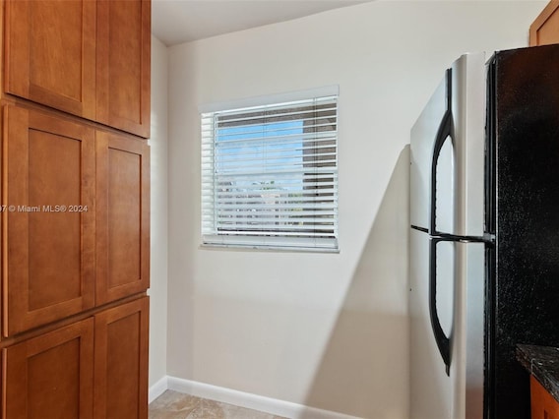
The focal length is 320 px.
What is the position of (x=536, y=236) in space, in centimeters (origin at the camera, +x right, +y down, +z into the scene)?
(74, 8, 93)

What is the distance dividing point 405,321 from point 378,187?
31.3 inches

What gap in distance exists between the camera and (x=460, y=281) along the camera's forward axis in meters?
0.94

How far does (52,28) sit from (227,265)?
5.27 feet

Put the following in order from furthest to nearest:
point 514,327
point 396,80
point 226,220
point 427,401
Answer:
1. point 226,220
2. point 396,80
3. point 427,401
4. point 514,327

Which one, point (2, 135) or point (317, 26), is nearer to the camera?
point (2, 135)

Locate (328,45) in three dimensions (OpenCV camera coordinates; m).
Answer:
(0.31, -1.03, 2.04)

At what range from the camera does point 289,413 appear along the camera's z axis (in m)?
2.10

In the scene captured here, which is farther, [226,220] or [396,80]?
[226,220]

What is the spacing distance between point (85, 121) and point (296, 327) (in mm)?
1660

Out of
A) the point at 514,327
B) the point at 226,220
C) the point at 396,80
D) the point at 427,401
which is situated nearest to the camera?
the point at 514,327

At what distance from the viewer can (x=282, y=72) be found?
215 cm

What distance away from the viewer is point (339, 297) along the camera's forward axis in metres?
2.02

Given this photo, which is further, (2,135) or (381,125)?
(381,125)

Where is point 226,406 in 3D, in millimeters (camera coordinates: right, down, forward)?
(-364, 1365, 2231)

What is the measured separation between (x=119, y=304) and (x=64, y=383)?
347 mm

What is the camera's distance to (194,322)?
2385mm

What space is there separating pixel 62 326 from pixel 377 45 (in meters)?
2.12

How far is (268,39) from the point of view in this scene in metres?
2.18

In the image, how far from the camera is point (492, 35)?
67.8 inches

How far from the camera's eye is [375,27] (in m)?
1.94

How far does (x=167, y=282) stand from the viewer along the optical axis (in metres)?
2.46

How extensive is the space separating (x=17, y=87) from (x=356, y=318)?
6.36ft
